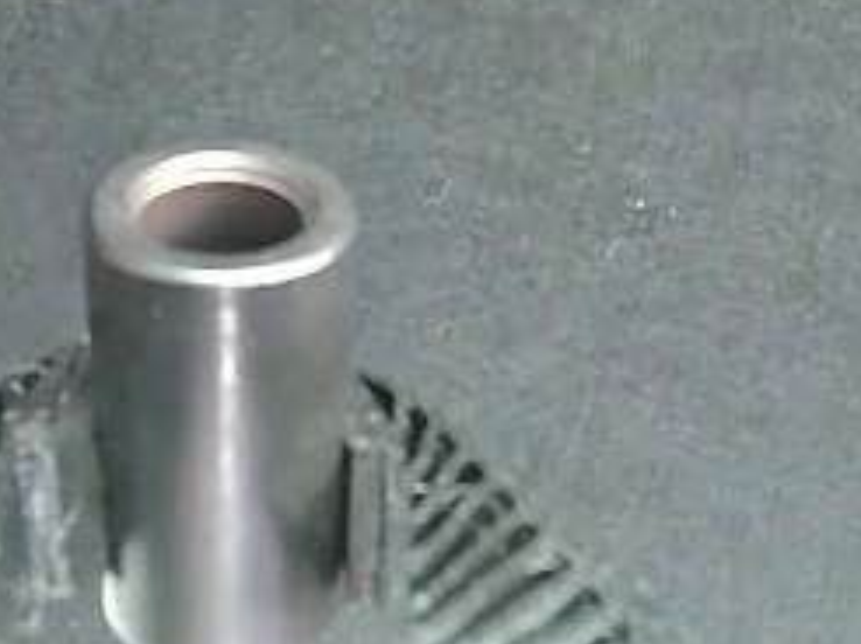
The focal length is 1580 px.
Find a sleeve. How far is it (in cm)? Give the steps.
Pixel: (218, 355)
Endpoints: (94, 420), (359, 405)
Apparent span = √((359 - 94)² + (420 - 405)²) = 265 px
Actual span ≈ 2.0 cm
Distance = focal length · actual span / apparent span = 1580 · 2.0 / 265 = 11.9 cm
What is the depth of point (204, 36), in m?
0.228
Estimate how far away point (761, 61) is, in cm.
24.5
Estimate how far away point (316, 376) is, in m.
0.115
